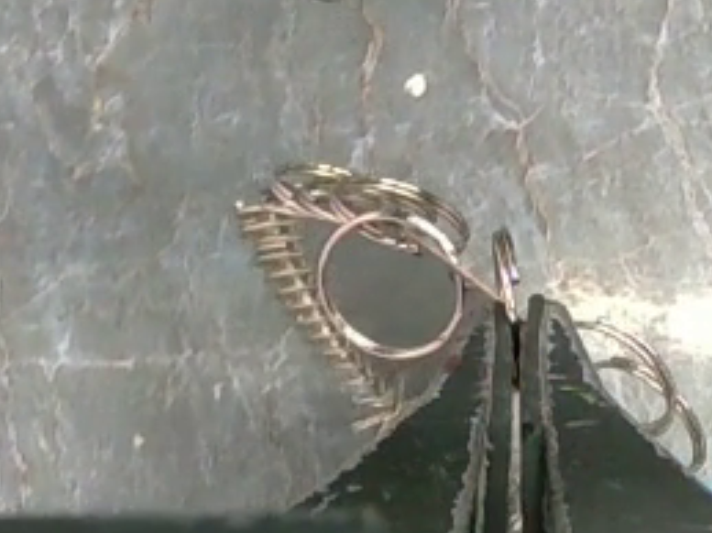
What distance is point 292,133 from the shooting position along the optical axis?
1.137 ft

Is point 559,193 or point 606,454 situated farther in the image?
point 559,193

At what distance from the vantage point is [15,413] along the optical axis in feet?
1.10

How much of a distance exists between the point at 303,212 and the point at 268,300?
2.9 cm

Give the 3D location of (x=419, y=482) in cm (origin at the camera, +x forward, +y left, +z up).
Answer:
(9.0, -0.5, -1.8)

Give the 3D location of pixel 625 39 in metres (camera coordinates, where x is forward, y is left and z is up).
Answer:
(0.339, -0.087, 0.074)

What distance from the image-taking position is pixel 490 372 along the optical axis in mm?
119

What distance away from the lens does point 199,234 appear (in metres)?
0.34

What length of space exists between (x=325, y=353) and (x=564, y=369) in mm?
211

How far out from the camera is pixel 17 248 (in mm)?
349

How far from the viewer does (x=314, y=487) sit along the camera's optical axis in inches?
12.52

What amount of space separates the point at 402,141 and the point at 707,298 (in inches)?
4.18

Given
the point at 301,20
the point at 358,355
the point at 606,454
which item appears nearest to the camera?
the point at 606,454

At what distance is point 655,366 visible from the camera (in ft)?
1.02

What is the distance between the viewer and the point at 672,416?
1.009ft
